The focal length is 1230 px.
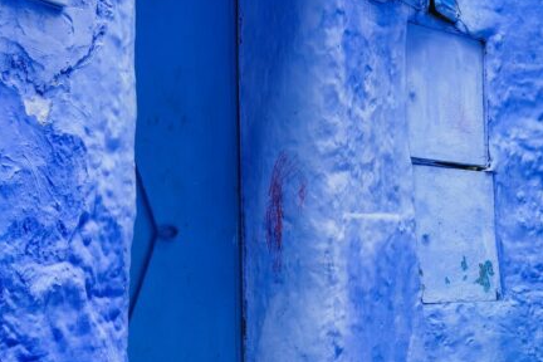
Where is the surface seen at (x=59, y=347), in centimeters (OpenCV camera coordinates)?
(-49, 39, 300)

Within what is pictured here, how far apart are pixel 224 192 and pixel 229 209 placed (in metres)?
0.06

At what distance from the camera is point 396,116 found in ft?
15.2

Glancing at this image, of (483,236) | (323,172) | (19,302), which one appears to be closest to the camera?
(19,302)

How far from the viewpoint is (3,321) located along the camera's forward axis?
2.84m

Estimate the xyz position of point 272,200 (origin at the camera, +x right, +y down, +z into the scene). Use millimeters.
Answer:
(4, 67, 4318)

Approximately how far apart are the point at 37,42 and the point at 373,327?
70.8 inches

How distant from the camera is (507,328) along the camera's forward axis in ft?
16.3

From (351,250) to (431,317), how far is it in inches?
24.7

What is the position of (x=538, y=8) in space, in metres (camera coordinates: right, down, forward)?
(1.18, -0.77, 5.36)

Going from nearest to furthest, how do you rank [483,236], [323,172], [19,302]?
[19,302], [323,172], [483,236]

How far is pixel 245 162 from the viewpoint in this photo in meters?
4.41

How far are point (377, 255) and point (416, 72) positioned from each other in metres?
0.88

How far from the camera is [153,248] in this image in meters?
4.04

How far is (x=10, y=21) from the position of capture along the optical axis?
2.92 m

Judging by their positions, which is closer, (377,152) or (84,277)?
(84,277)

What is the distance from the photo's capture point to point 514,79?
5.29 m

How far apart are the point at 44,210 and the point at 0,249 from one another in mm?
175

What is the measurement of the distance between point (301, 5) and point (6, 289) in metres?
1.78

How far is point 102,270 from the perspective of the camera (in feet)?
10.4

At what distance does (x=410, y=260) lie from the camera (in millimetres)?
4590
